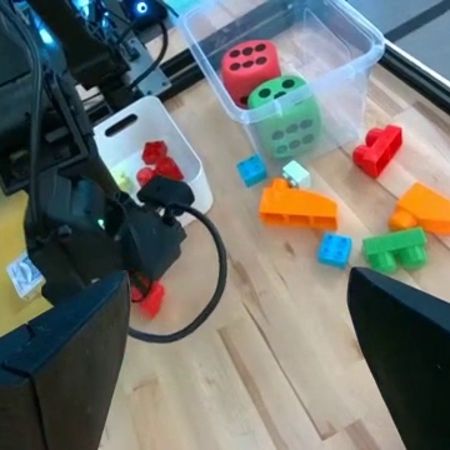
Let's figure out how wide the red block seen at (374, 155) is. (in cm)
~4.2 cm.
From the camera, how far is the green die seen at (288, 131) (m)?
~0.497 m.
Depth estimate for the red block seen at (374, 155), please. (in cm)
~50.2 cm.
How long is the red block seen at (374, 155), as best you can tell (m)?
~0.068 m.
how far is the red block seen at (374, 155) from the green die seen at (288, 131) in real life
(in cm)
~11.2 cm.
